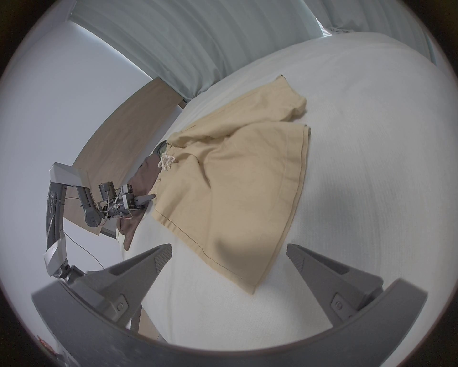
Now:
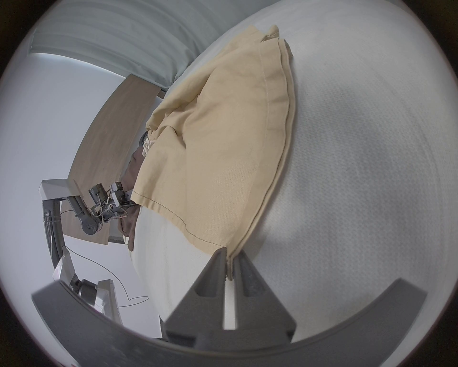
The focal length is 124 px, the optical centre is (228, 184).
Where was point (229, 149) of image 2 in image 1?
[246, 204]
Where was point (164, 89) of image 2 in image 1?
[186, 100]
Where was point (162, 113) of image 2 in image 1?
[188, 139]
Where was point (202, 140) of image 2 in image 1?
[225, 186]
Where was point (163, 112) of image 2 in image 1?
[189, 139]
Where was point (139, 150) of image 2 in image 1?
[154, 158]
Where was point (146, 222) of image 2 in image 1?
[151, 230]
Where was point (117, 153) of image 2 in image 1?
[128, 151]
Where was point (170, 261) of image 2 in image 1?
[177, 273]
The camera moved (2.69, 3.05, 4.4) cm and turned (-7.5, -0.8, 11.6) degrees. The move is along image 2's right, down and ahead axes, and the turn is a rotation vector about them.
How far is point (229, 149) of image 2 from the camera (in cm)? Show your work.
Match in image 1: (246, 204)
Lens distortion: small
With the camera's turn undone = (246, 204) rotated by (7.5, 0.8, -11.6) degrees = (250, 184)
Shift in y = 184 - 149 = 35 px
Pixels from centre = 184 - 184 = 0 px
Depth = (focal length * move down - pixels from centre * move ahead) / shift = (124 * 3.05 - 0 * 4.4) / 35 = (378.2 - 0) / 35 = 378.2 / 35 = 10.8 cm
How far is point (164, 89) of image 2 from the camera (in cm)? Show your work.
Match in image 1: (186, 100)
Lens distortion: too large to triangulate
Depth ≈ 103.1 cm
